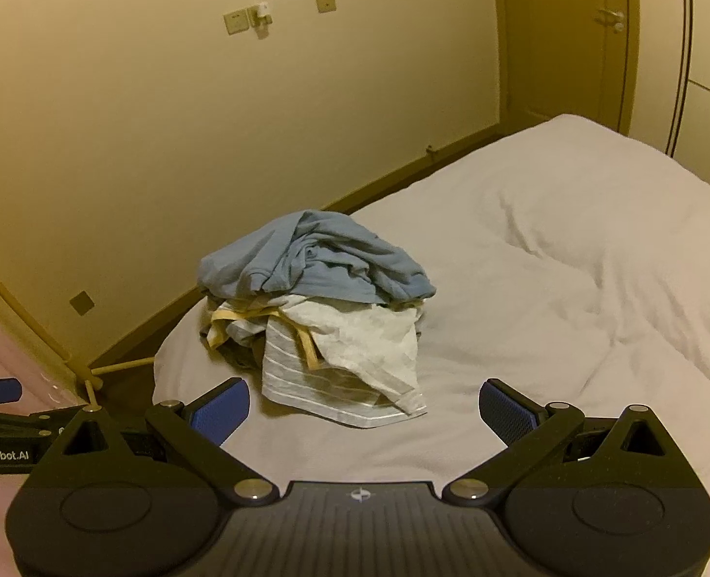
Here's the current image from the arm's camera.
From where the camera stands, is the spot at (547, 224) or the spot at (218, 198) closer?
the spot at (547, 224)
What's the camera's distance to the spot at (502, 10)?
about 6 feet
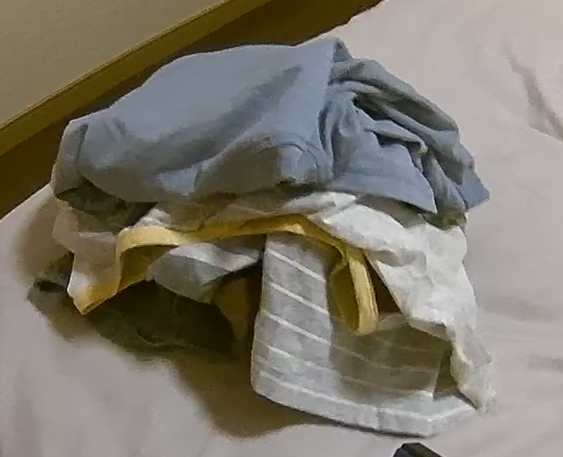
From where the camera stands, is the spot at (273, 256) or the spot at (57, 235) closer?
the spot at (273, 256)
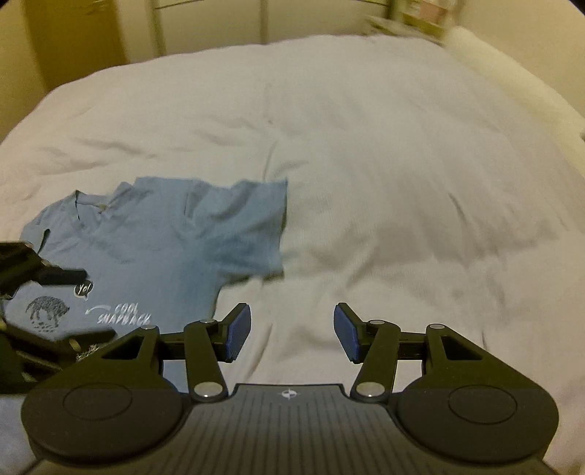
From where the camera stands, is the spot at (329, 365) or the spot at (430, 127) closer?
the spot at (329, 365)
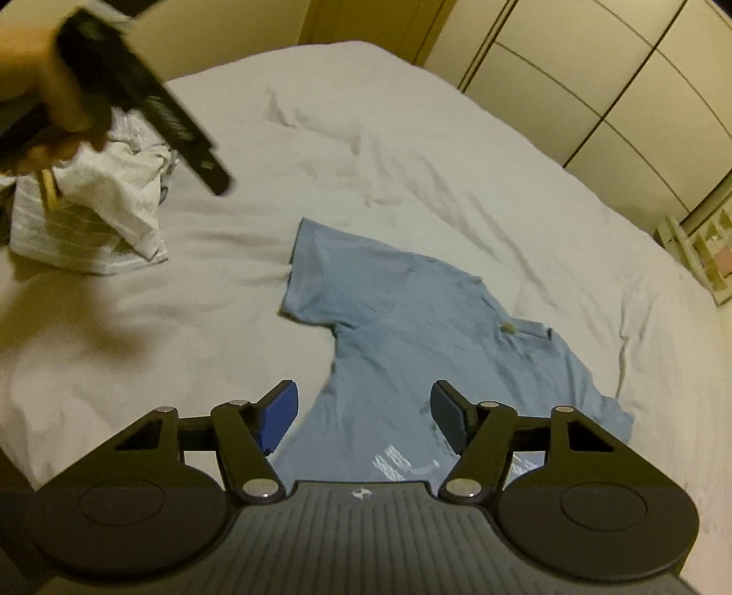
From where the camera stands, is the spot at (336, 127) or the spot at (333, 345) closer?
the spot at (333, 345)
